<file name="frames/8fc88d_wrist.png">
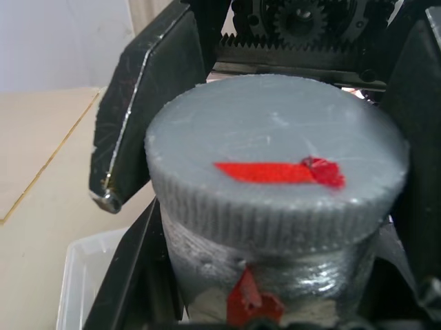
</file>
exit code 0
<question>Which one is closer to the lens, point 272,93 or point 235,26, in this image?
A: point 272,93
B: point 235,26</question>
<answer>A: point 272,93</answer>
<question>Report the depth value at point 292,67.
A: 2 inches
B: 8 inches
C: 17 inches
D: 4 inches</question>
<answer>D: 4 inches</answer>
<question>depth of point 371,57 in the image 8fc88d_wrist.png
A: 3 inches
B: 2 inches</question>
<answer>A: 3 inches</answer>
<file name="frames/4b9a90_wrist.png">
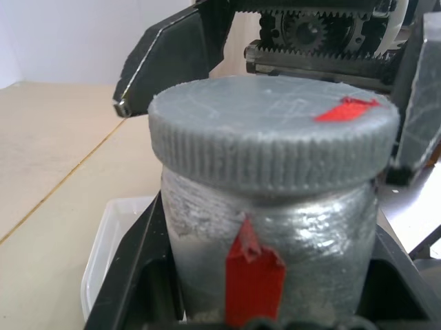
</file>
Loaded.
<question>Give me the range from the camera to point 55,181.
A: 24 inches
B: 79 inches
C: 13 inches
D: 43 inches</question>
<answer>C: 13 inches</answer>
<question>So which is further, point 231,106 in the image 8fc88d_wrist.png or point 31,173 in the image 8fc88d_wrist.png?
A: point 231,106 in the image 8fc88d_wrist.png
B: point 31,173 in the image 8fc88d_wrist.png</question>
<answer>B: point 31,173 in the image 8fc88d_wrist.png</answer>
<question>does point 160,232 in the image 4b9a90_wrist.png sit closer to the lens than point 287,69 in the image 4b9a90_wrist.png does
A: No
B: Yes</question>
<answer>B: Yes</answer>
